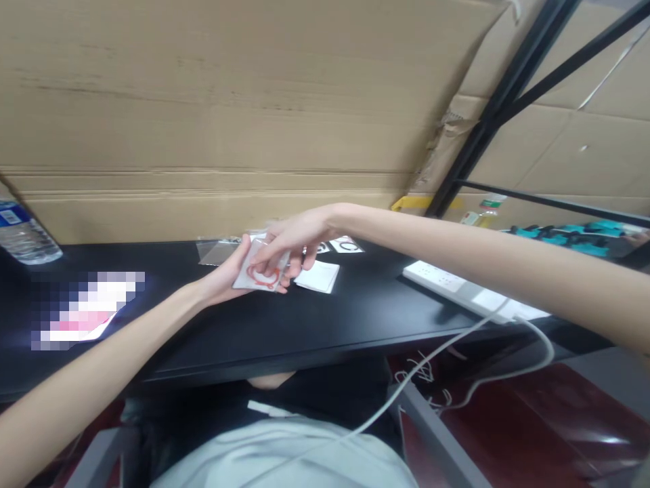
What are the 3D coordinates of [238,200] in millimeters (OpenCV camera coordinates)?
(-225, -150, 513)

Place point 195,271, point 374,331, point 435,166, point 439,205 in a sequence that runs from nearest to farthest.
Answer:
1. point 374,331
2. point 195,271
3. point 435,166
4. point 439,205

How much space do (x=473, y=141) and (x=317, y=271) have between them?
0.545 meters

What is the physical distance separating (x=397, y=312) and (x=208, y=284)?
32.5cm

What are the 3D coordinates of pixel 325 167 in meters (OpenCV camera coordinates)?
(-0.001, -0.255, 0.526)

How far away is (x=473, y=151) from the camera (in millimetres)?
552

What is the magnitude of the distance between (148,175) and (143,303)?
14.15 inches

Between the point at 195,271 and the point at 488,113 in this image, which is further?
the point at 488,113

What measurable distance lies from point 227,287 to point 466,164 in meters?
0.673

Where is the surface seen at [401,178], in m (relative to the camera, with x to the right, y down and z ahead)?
(0.208, -0.240, 0.603)

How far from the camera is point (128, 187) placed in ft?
1.349

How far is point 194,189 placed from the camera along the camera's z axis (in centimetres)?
46.3

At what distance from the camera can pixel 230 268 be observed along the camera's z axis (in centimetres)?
27.4

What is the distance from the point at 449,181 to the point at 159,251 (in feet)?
2.566

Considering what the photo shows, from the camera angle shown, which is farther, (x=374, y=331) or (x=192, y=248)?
(x=192, y=248)

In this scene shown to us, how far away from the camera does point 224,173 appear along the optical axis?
18.21 inches

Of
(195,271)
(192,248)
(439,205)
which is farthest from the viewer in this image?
(439,205)

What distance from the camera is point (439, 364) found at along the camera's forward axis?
101.3 cm

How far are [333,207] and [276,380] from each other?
544 mm

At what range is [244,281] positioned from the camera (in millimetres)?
307

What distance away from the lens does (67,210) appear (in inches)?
15.34

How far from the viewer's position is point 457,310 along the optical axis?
16.87 inches

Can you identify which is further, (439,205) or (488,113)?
(439,205)
